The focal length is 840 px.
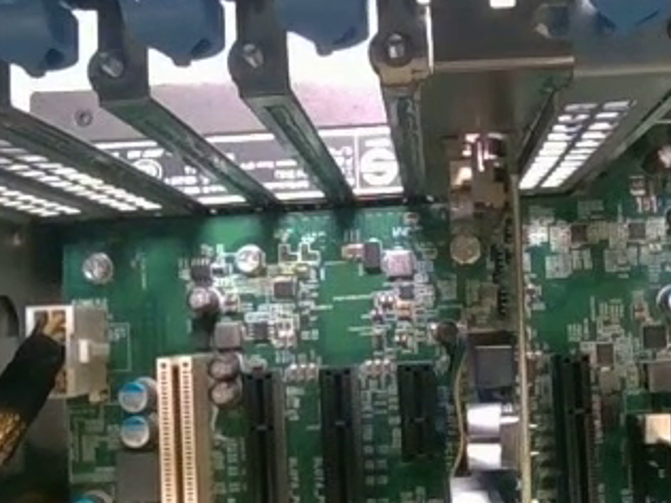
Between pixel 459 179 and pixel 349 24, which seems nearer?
pixel 349 24

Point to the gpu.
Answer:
[485,444]

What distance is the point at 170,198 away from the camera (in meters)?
0.211

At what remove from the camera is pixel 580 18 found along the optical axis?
0.116 meters

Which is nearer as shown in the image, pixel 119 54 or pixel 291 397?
pixel 119 54

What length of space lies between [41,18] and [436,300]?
0.445 ft

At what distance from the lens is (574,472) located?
211mm

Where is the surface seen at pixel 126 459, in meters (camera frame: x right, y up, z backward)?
(-0.055, -0.055, -0.225)

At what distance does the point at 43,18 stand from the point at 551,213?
147mm

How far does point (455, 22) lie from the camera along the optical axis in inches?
4.65

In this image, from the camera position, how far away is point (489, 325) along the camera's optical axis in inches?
8.71

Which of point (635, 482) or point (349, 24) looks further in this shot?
point (635, 482)

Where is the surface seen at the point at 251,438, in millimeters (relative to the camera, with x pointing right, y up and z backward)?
(-21, -49, -219)

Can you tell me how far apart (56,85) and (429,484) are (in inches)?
5.56

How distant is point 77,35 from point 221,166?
6.0cm

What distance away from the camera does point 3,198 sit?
193 mm

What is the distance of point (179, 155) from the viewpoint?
16.3 centimetres

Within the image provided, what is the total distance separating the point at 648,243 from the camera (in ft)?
0.717
